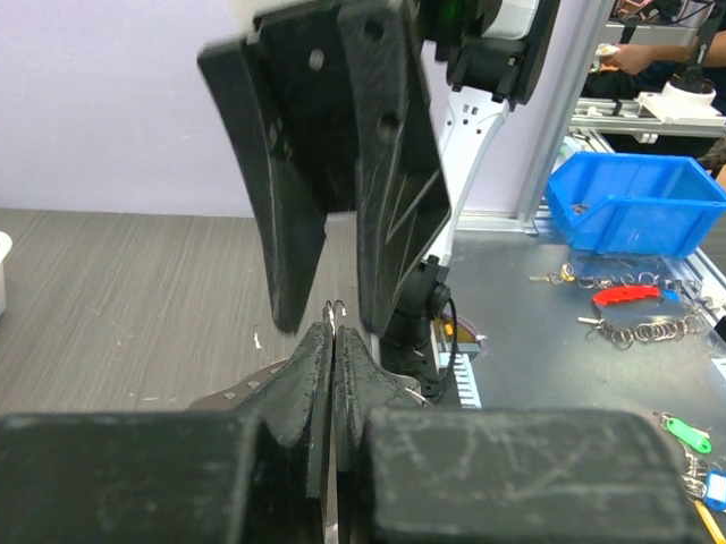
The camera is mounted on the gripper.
What's the distance to the spot at pixel column 639, row 490 from the camera position, in m? Round it. Reply in plain English. About 0.03 metres from the camera.
camera to the spot at pixel column 368, row 176 distance pls
I need it in m. Round it. Reply in plain English. Roughly 0.19 metres from the viewpoint.
is the camera less than 1 metre away from the spot at pixel column 543, row 401 yes
Is the gap between the camera and the spot at pixel column 15, row 258 smaller than 0.4 metres? no
Measure the straight-line distance from the spot at pixel column 639, row 490 to the spot at pixel column 368, row 176. I need it in m. Round it. Reply in plain English. My estimate is 0.16 metres.
Of the spot at pixel column 515, row 44 and the spot at pixel column 545, row 381, which one is farther from the camera? Reply in plain English. My answer is the spot at pixel column 545, row 381.
Straight-line distance, the spot at pixel column 111, row 51 to the spot at pixel column 543, row 401, in m? Round it. Reply in plain English. Roughly 0.77 metres in a straight line.
Looking at this photo, what's the depth of the spot at pixel column 111, row 51, in m? Round it. Reply in plain English. Approximately 0.70 metres.
